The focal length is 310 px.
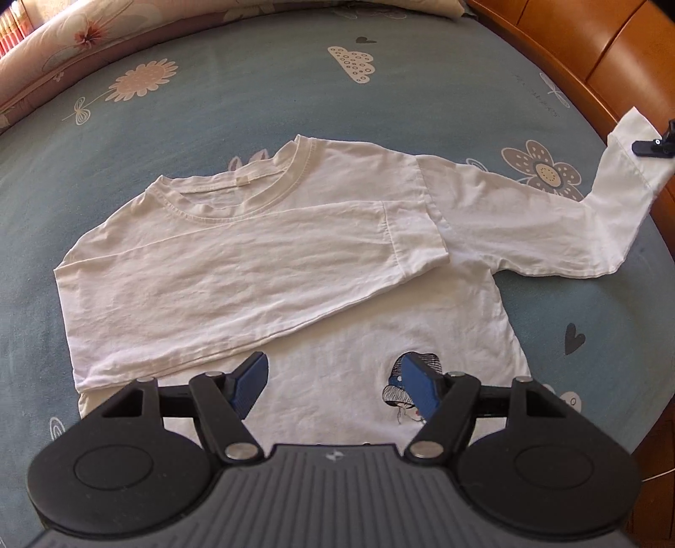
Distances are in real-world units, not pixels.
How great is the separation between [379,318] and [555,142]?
1.533 feet

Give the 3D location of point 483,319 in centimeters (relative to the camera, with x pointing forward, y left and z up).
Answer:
(28.5, -14.9, -3.5)

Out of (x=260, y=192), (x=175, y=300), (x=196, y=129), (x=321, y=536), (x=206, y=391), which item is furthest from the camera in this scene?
(x=196, y=129)

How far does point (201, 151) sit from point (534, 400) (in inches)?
15.80

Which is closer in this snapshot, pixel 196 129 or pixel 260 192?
pixel 260 192

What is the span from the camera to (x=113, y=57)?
0.43 metres

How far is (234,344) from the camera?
261 millimetres

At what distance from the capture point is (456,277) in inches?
11.60

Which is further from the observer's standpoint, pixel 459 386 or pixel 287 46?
pixel 287 46

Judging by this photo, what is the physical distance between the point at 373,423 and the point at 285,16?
778 millimetres

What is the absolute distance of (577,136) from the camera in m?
0.43

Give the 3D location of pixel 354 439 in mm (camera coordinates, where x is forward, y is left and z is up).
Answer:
(243, -18, -132)

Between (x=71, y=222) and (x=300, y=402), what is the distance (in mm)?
362

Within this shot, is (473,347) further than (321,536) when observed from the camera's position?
Yes

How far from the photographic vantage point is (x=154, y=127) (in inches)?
13.97

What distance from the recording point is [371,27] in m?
0.50

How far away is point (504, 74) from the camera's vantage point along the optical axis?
0.47 m

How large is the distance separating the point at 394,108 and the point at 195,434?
455 mm

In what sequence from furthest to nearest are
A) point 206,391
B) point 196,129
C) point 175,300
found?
point 196,129
point 175,300
point 206,391

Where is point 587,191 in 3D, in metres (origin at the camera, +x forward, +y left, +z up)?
(0.372, -0.416, 0.153)

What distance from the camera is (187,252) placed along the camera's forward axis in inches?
11.36

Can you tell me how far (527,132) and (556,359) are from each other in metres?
0.37

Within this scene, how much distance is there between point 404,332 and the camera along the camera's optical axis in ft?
0.91
